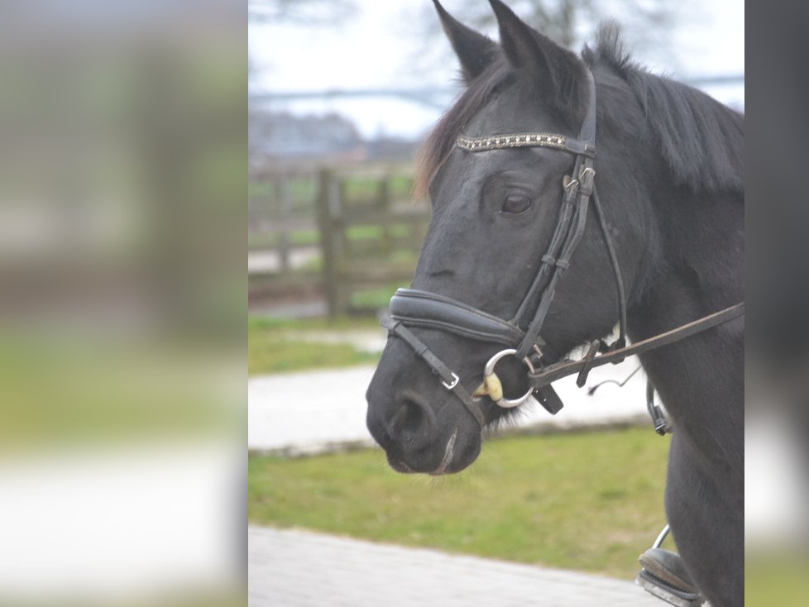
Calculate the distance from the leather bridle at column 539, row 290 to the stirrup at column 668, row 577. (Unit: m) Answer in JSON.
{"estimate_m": 0.68}

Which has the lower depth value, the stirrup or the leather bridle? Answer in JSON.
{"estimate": "leather bridle"}

